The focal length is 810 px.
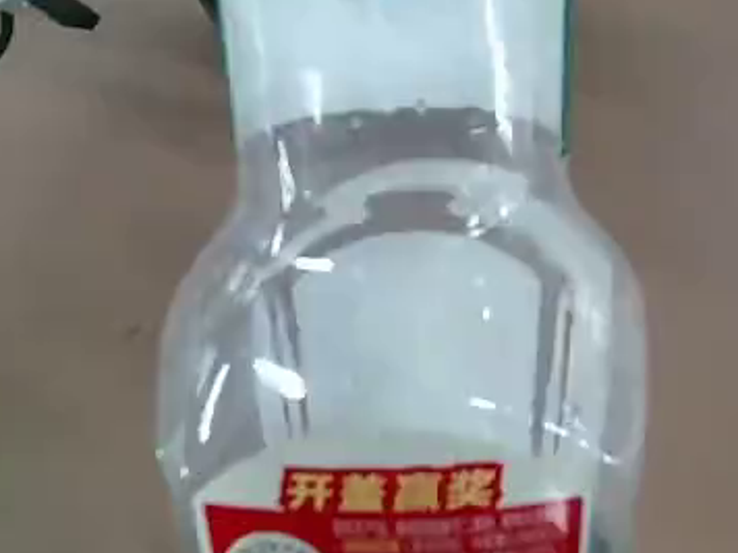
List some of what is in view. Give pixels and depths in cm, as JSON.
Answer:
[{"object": "bottle", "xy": [401, 303], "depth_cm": 11.5}]

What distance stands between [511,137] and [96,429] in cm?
65.9

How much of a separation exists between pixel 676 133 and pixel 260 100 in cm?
46.1

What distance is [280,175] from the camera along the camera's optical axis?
5.16 inches

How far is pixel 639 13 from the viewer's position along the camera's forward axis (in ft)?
1.73

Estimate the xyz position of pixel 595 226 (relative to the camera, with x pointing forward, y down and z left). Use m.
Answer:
(0.557, -0.035, -0.162)

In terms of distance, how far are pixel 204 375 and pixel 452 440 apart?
0.123ft

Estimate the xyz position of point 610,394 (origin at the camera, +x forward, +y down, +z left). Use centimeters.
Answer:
(46.0, 7.0, -14.2)

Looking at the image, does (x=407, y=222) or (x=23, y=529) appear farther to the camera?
(x=23, y=529)

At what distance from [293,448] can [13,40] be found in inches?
27.71

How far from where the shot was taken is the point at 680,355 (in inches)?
21.22

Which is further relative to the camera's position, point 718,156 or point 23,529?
point 23,529

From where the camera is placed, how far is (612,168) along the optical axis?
1.784ft

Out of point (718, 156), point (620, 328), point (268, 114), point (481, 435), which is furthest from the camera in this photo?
point (718, 156)

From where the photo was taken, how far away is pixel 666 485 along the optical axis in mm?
551

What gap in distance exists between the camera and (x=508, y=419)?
0.11 metres

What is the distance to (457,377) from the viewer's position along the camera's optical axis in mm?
109

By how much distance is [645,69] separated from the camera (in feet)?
1.74
